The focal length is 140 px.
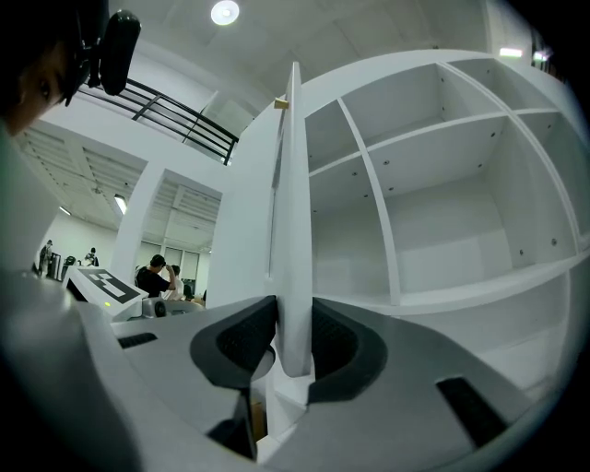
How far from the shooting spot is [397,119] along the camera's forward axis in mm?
391

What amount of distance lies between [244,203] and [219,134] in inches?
77.88

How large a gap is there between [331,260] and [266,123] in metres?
1.742

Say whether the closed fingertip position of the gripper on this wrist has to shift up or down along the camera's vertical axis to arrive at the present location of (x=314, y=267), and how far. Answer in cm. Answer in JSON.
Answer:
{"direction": "down", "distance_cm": 8.7}

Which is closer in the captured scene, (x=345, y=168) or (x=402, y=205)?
(x=345, y=168)

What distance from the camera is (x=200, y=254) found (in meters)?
5.322

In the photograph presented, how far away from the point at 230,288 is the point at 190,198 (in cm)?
187.4

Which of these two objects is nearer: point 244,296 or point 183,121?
point 244,296

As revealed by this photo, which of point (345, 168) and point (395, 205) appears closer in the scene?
point (345, 168)

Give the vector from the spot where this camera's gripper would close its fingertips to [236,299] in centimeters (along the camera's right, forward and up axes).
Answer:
(-38.5, 74.1, -40.4)

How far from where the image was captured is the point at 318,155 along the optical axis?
2.054 feet

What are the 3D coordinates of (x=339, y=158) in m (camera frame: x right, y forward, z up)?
(0.205, 0.575, 0.335)

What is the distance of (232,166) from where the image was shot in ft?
5.734

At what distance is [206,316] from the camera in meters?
0.060

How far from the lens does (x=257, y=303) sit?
0.090 meters

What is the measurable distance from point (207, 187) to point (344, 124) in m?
1.680

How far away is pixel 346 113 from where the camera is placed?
0.326 m

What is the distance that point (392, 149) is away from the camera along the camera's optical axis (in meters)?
0.244

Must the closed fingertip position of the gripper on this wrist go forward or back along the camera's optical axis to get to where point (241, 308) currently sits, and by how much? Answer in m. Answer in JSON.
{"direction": "back", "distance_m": 0.029}

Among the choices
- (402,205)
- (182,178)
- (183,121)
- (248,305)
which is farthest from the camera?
(183,121)

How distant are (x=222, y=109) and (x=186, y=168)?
3.004m

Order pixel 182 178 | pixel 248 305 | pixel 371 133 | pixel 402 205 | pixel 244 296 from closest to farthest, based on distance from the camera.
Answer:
pixel 248 305 < pixel 402 205 < pixel 371 133 < pixel 244 296 < pixel 182 178

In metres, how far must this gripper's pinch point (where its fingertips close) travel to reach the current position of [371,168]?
0.283

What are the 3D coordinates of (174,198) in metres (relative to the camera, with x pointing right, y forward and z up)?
(-2.008, 1.880, 0.552)

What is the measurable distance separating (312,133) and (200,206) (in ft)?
8.035

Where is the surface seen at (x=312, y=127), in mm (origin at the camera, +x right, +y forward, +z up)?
(75, 492, 427)

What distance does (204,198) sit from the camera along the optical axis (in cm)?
202.8
